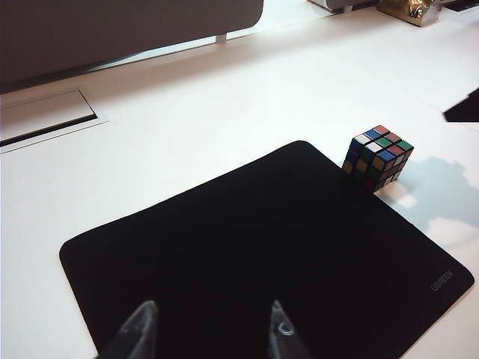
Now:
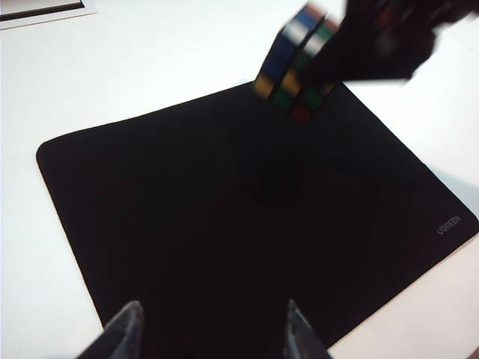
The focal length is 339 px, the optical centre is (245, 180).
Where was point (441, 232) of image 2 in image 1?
[435, 288]
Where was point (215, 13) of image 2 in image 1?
[209, 109]
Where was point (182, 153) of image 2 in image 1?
[187, 236]
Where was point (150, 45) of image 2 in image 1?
[156, 143]
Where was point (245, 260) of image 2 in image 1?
[251, 334]
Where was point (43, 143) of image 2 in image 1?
[64, 240]
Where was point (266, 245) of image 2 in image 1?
[269, 317]
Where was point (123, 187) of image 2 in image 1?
[136, 274]
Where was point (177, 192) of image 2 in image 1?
[184, 273]
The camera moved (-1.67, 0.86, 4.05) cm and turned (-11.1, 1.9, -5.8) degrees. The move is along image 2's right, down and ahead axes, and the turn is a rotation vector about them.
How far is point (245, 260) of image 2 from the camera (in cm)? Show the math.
Match in image 1: (251, 334)
Lens distortion: small
Without the rotation = (251, 334) rotated by (11.1, -1.9, 5.8) degrees = (228, 260)
Disparity in x = 228 - 245 = -17 px
Pixels from centre = 228 - 245 = -17 px
Depth = (focal length × move right - pixels from centre × move ahead) / disparity = (339 × (-1.67) - (-17) × 4.05) / (-17) = (-566.13 - (-68.85)) / (-17) = -497.28 / (-17) = 29.3 cm
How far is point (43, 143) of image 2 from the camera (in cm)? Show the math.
Match in image 1: (64, 240)
Lens distortion: small
Without the rotation = (64, 240) rotated by (11.1, -1.9, 5.8) degrees = (49, 155)
Disparity in y = 155 - 143 = 12 px
Pixels from centre = 155 - 180 = -25 px
Depth = (focal length × move down - pixels from centre × move ahead) / disparity = (339 × 0.86 - (-25) × 4.05) / 12 = (291.54 - (-101.25)) / 12 = 392.79 / 12 = 32.7 cm
